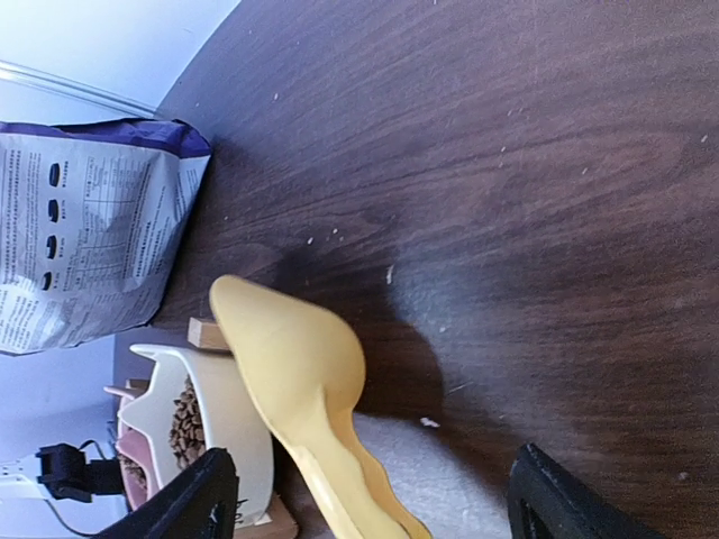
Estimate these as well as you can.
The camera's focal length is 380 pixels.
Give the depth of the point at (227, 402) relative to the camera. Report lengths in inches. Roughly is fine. Somewhere near 7 inches.
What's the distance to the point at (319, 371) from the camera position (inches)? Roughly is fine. The point at (319, 371) sits about 5 inches away.
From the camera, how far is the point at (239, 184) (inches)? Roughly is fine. Roughly 12 inches from the viewpoint.
